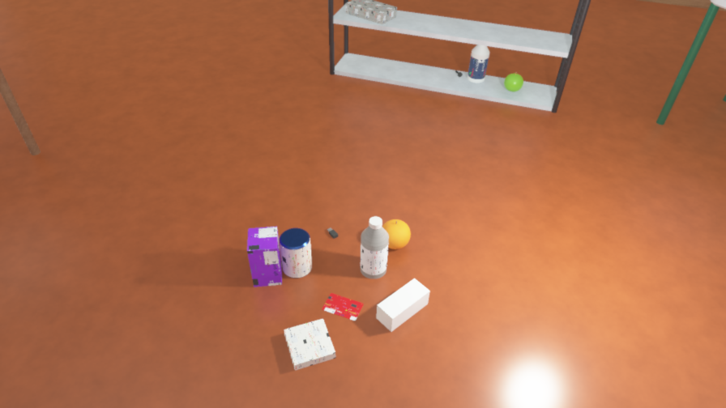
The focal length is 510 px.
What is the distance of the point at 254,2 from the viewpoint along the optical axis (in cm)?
269.0

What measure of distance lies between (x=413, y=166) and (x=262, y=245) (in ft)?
2.102

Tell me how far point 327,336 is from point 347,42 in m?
1.438

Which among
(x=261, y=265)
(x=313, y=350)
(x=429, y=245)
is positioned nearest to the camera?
(x=313, y=350)

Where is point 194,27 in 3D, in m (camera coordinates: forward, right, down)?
(2.436, -0.804, -0.843)

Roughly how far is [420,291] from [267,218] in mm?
501

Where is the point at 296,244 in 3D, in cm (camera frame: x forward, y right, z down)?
(121.2, -15.6, 9.7)

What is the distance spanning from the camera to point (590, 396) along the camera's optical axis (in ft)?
3.461

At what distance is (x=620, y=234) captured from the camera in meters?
1.420

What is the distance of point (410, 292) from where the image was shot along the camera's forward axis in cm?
118.7

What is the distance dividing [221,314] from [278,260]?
181 millimetres

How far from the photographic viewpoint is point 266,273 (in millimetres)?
1226

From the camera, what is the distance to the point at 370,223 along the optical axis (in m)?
1.189

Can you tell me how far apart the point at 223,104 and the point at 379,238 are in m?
1.007

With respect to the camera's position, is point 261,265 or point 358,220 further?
point 358,220

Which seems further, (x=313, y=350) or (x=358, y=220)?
(x=358, y=220)

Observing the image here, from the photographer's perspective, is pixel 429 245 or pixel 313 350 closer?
pixel 313 350

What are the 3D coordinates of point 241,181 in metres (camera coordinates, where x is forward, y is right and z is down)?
(1.562, -0.370, -0.068)

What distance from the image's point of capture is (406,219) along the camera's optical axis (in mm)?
1448

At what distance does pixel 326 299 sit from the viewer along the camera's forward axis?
1.227 metres

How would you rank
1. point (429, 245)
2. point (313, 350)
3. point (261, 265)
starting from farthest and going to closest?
point (429, 245) > point (261, 265) > point (313, 350)

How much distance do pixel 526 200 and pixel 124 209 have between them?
1.167m

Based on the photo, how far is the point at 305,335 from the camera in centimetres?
112.7
